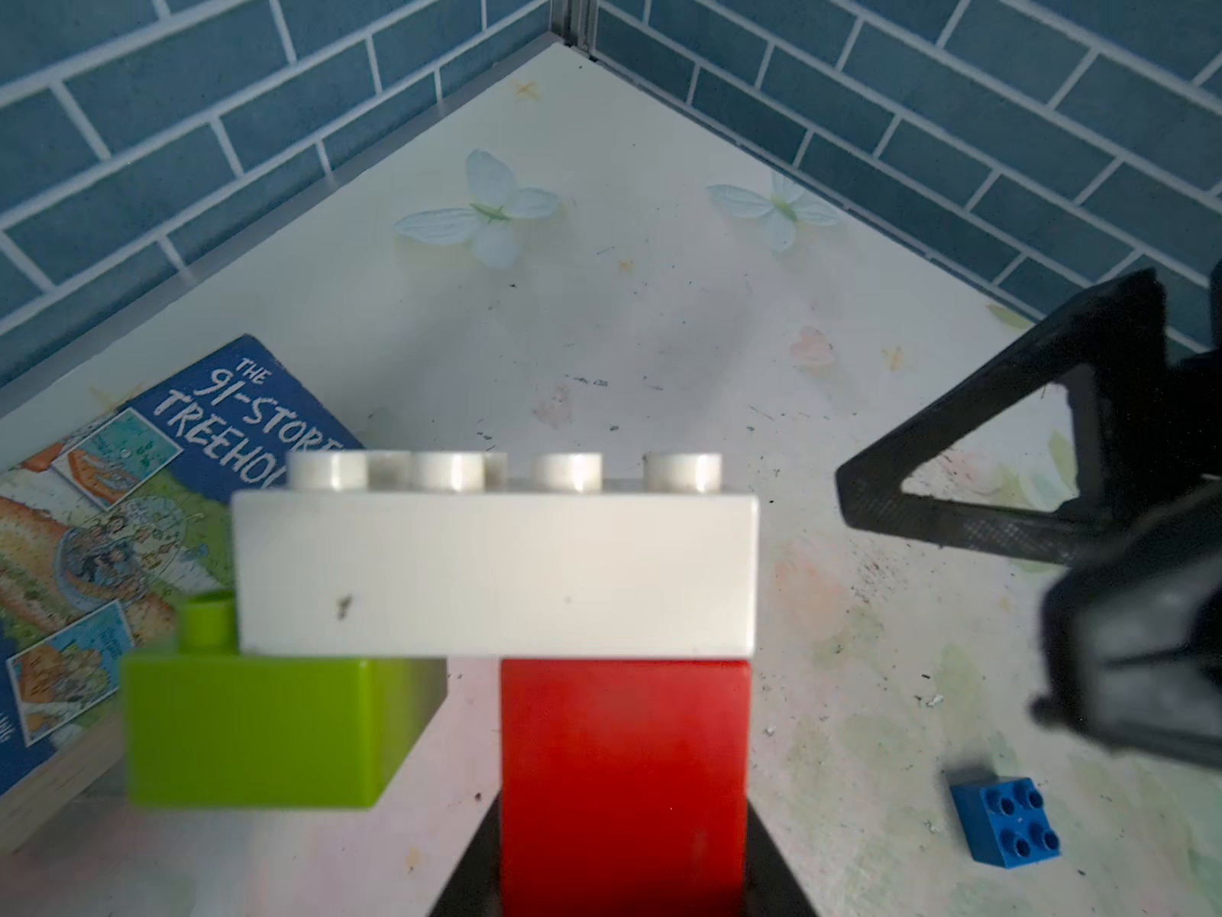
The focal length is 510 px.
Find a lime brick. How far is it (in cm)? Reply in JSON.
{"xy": [260, 730], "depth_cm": 6.4}
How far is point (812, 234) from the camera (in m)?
0.42
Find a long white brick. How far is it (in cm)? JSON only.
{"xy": [499, 571], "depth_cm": 6.5}
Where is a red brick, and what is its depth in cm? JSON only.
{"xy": [620, 753], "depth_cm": 6.8}
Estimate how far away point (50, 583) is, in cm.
21.0
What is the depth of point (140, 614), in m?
0.21
